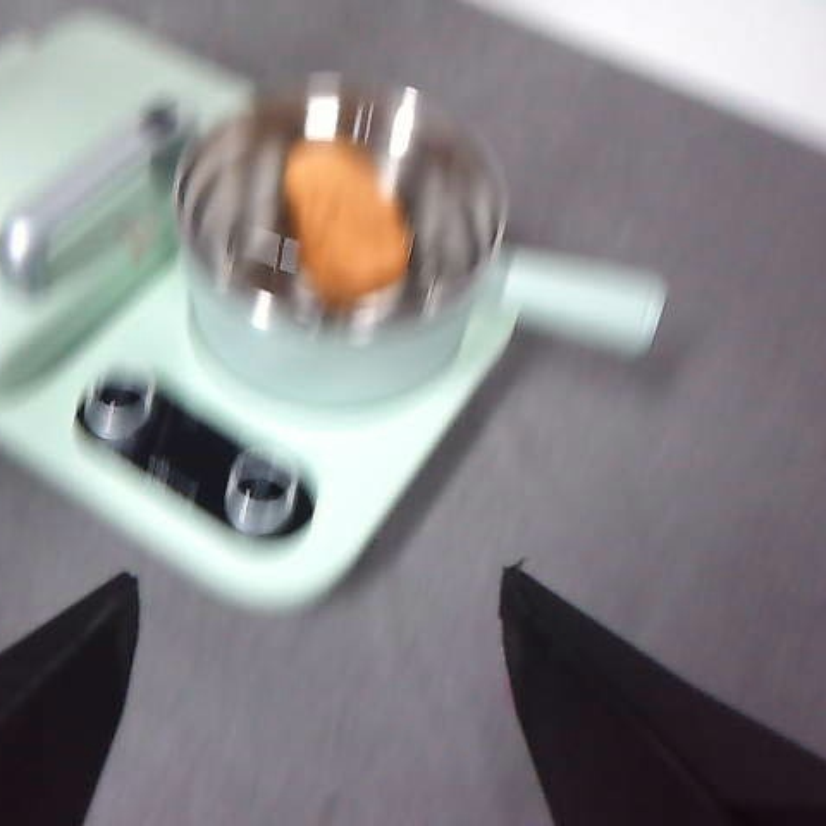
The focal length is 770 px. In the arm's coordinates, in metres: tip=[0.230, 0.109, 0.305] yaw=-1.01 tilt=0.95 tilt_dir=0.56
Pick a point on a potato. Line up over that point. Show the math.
Potato: pixel (345, 219)
Where the gripper would land: (310, 812)
Offset right in the picture: about 0.012 m
Offset up in the picture: about 0.234 m
Picture right, in the arm's axes = (cos(yaw), sin(yaw)) = (cos(-1.01), sin(-1.01)) = (0.532, -0.847)
Picture up, in the arm's axes = (-sin(yaw), cos(yaw)) = (0.847, 0.532)
Move = offset right * picture right + offset up * picture up = 0.012 * (0.532, -0.847) + 0.234 * (0.847, 0.532) = (0.205, 0.114) m
New position = tip + move = (0.230, 0.109) + (0.205, 0.114) = (0.435, 0.223) m
Distance to move = sqrt(0.205^2 + 0.114^2) = 0.235 m
Lined up to begin with (within 0.02 m)? 0.235 >= 0.02, so no
